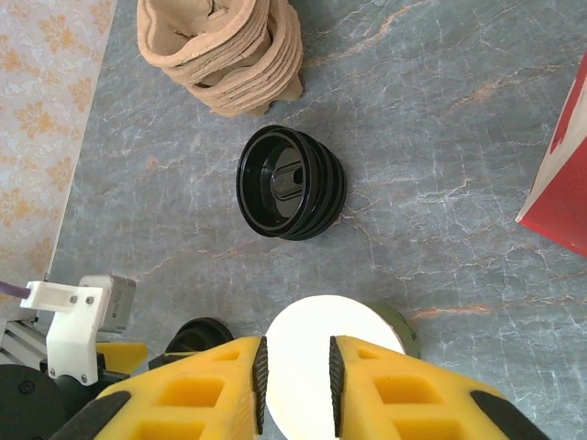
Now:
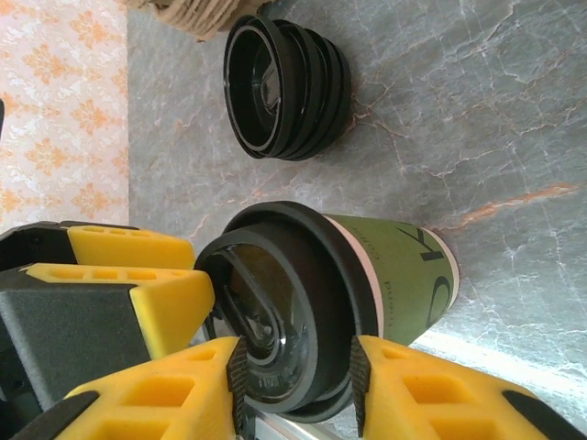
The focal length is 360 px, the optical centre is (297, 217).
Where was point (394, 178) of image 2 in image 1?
[366, 272]
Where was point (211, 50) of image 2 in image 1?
[208, 111]
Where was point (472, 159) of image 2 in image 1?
[426, 274]
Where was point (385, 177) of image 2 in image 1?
[359, 269]
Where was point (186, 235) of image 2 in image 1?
[139, 270]
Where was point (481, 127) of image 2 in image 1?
[435, 253]
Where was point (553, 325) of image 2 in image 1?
hidden
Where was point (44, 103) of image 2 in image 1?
out of view
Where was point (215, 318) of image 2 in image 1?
moved
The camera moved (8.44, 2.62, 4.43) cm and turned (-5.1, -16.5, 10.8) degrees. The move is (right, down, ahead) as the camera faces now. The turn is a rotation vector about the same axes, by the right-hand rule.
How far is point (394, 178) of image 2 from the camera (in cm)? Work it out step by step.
Same point in image 1: (366, 272)
Lens distortion: small
With the camera's turn undone = (366, 272) rotated by (5.1, 16.5, -10.8) degrees = (489, 218)
Parallax in x = 489 − 394 = 95 px
Pixels from centre = 489 − 297 = 192 px
Depth = (focal length × move right − pixels from centre × move ahead) / parallax = (360 × 8.44 − 192 × 4.43) / 95 = (3038.4 − 850.56) / 95 = 2187.84 / 95 = 23.0 cm
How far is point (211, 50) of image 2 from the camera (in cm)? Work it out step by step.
Same point in image 1: (208, 111)
Lens distortion: small
With the camera's turn undone = (208, 111) rotated by (5.1, 16.5, -10.8) degrees = (291, 89)
Parallax in x = 291 − 211 = 80 px
Pixels from centre = 291 − 297 = -6 px
Depth = (focal length × move right − pixels from centre × move ahead) / parallax = (360 × 8.44 − (-6) × 4.43) / 80 = (3038.4 − (-26.58)) / 80 = 3064.98 / 80 = 38.3 cm
